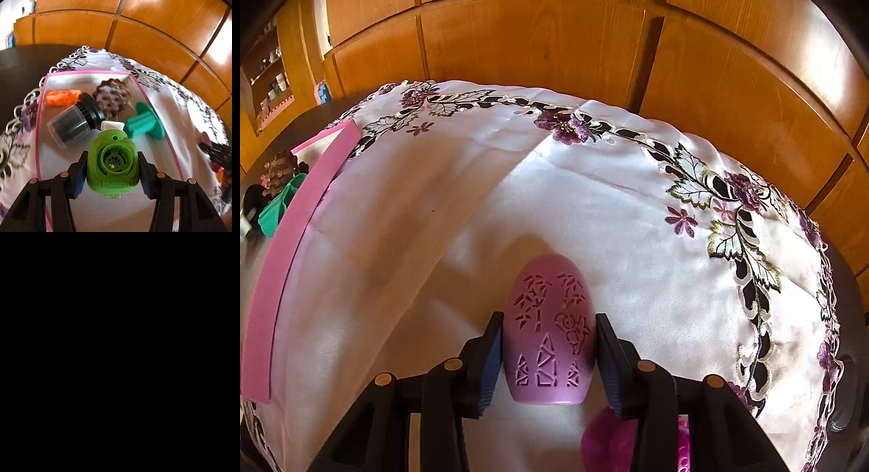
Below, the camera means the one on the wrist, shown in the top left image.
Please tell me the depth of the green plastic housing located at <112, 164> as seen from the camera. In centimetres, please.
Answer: 9.7 centimeters
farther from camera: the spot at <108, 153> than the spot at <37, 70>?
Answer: nope
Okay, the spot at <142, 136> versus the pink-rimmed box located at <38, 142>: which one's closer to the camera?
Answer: the pink-rimmed box located at <38, 142>
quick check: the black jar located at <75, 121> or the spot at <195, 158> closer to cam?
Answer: the black jar located at <75, 121>
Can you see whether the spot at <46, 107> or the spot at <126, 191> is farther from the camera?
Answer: the spot at <46, 107>
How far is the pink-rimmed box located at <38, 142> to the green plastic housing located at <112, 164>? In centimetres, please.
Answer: 9.4 centimeters
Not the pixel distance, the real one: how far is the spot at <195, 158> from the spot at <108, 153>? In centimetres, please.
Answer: 23.6 centimeters
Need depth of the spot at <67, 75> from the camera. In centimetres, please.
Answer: 19.5 centimeters
